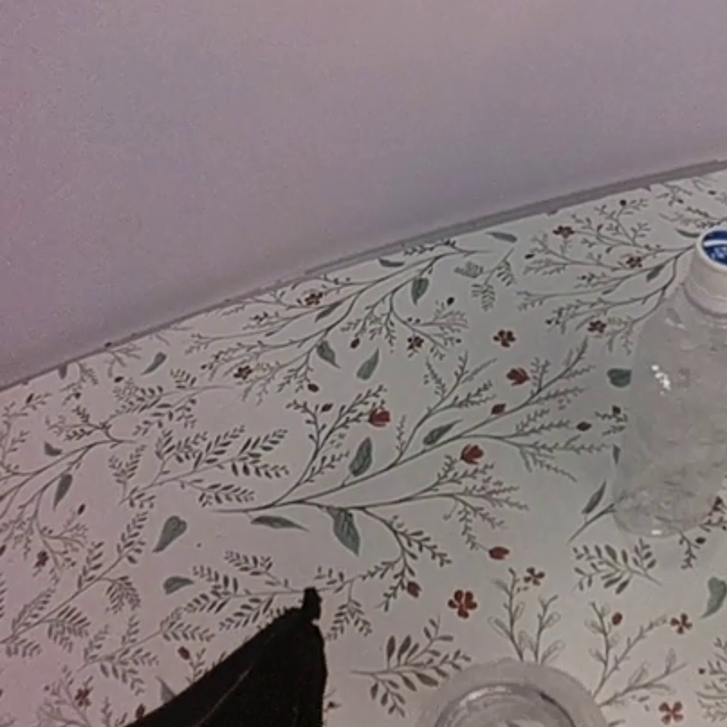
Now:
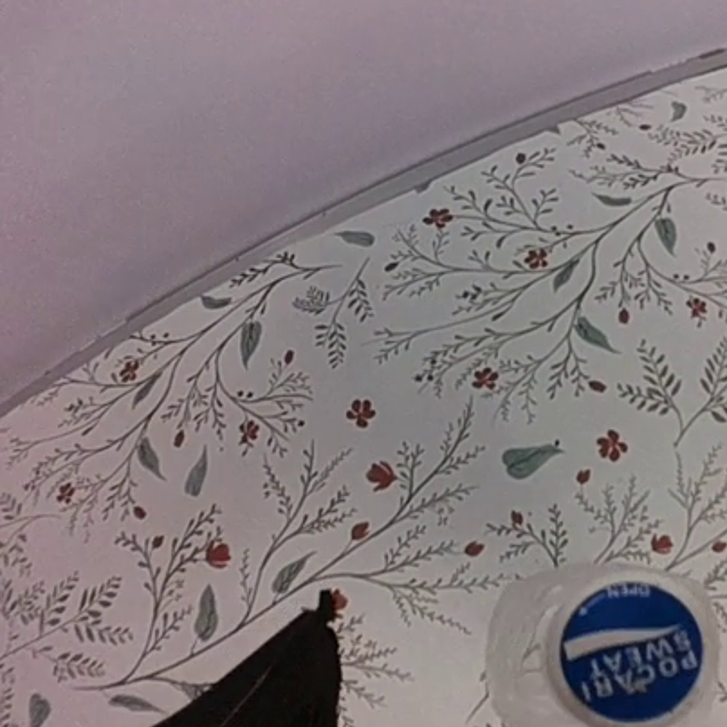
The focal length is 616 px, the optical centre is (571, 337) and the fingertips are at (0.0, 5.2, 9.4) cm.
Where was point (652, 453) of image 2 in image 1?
[713, 382]
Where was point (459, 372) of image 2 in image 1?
[578, 321]
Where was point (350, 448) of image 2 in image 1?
[495, 358]
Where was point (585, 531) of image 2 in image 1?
[665, 423]
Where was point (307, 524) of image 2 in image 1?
[457, 402]
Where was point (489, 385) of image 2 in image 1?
[600, 330]
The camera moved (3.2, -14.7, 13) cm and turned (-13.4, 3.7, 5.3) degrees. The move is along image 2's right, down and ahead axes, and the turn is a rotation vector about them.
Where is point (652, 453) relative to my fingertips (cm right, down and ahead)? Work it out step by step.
In image 1: (713, 382)
Lens distortion: small
With the camera's turn undone = (713, 382) rotated by (13.4, -3.7, -5.3) degrees = (670, 226)
Parallax in y = 226 - 453 = -227 px
Pixels from centre = 226 - 337 = -111 px
Depth = (focal length · move down - pixels from centre · move ahead) / parallax = (616 · (-14.7) - (-111) · 13) / (-227) = (-9055.2 - (-1443)) / (-227) = -7612.2 / (-227) = 33.5 cm
Right of the camera ≈ 4.5 cm
Down from the camera ≈ 6.5 cm
From the fingertips = (right, down, depth) - fingertips = (4.5, 6.5, 33.5) - (0.0, 5.2, 9.4) = (4.5, 1.3, 24.1) cm
Between the fingers? no
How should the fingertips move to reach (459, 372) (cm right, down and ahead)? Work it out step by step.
In image 1: (578, 321)
Lens distortion: small
With the camera's turn undone = (578, 321) rotated by (13.4, -3.7, -5.3) degrees = (529, 175)
Parallax in y = 175 - 372 = -197 px
Pixels from centre = 175 - 337 = -162 px
Depth = (focal length · move down - pixels from centre · move ahead) / parallax = (616 · (-14.7) - (-162) · 13) / (-197) = (-9055.2 - (-2106)) / (-197) = -6949.2 / (-197) = 35.3 cm
Right of the camera = (x - centre x) · depth / focal length = (459 - 571) · 35.3 / 616 = -6.4 cm
Down from the camera = (y - centre y) · depth / focal length = (372 - 337) · 35.3 / 616 = 2.0 cm
From the fingertips = (right, down, depth) - fingertips = (-6.4, 2.0, 35.3) - (0.0, 5.2, 9.4) = (-6.4, -3.2, 25.9) cm
Between the fingers? no
